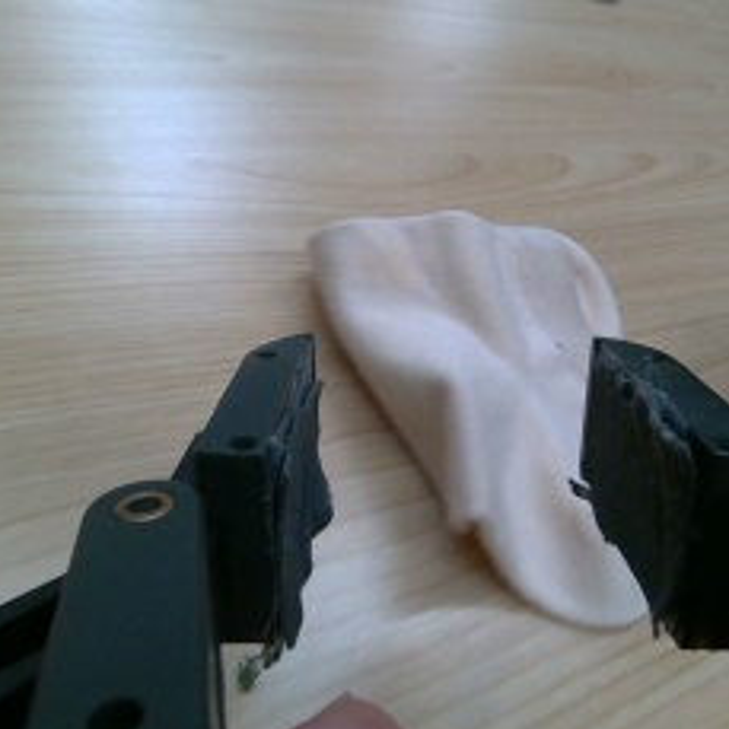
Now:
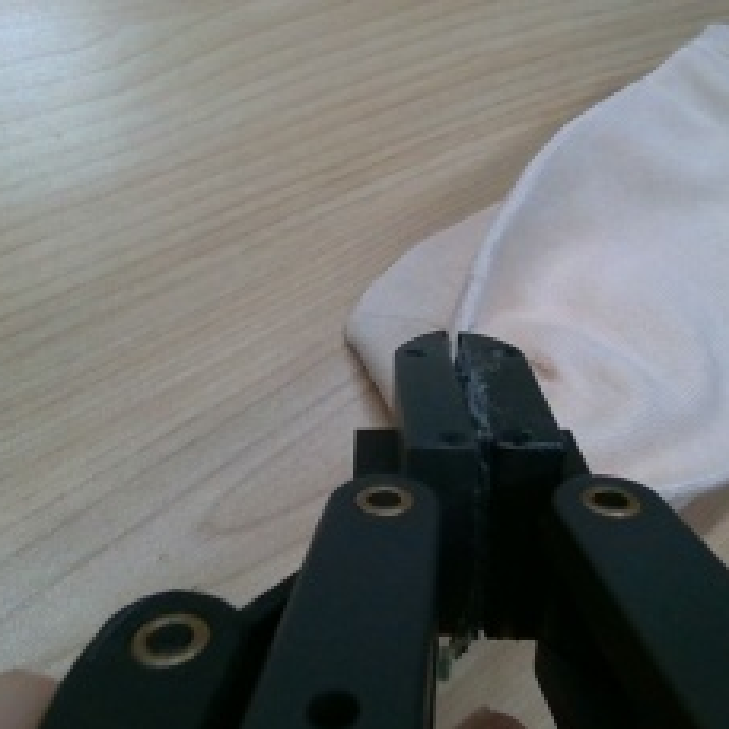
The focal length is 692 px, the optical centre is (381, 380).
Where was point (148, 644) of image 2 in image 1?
on the gripper
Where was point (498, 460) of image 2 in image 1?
moved
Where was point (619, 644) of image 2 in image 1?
on the gripper
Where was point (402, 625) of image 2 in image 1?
on the gripper
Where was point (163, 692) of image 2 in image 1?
on the gripper
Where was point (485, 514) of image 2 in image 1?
on the gripper
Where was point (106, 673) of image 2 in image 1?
on the gripper
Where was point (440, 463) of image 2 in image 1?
on the gripper
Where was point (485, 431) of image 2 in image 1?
on the gripper
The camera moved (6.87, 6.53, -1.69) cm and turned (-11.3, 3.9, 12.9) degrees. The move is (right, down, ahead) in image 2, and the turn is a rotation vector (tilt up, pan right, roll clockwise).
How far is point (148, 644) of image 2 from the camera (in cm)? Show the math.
In image 1: it moves with the camera, so can't triangulate
Estimated depth ≈ 5.9 cm
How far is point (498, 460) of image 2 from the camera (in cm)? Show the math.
In image 1: it moved, so can't triangulate
Estimated depth ≈ 8.2 cm
